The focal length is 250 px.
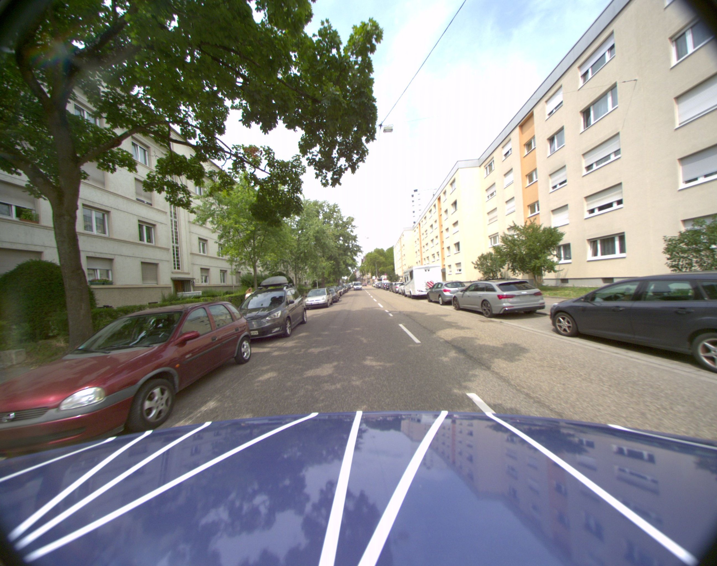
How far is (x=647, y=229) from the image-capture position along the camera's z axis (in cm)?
1269

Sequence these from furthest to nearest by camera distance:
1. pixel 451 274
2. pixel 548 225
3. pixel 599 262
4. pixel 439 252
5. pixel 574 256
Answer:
pixel 439 252 > pixel 451 274 > pixel 548 225 > pixel 574 256 > pixel 599 262

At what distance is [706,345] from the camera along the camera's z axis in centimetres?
385

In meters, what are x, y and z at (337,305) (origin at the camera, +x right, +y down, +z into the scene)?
(-1.84, 1.58, 20.21)

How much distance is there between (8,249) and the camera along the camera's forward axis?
36.6 ft

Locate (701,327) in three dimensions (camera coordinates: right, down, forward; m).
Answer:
(5.08, 0.61, 3.74)

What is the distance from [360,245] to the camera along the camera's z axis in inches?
2114

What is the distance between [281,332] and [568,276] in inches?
804

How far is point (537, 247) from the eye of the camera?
52.8 ft

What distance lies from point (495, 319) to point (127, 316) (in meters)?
13.5

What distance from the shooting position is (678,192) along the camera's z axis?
11333 millimetres

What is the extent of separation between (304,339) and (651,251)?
56.8 ft

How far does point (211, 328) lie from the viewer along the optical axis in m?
4.59

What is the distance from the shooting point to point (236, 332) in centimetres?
517

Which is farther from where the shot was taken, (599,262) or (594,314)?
(599,262)

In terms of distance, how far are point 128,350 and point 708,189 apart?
19798mm

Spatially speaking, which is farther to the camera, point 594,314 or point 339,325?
point 339,325

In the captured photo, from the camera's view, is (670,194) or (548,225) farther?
(548,225)

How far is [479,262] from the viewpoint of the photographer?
31.1m

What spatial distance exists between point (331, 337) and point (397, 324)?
3266 mm

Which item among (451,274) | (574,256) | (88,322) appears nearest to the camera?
(88,322)

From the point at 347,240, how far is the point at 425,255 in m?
17.5

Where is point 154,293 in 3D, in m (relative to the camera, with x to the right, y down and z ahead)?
(-15.50, 0.57, 19.02)
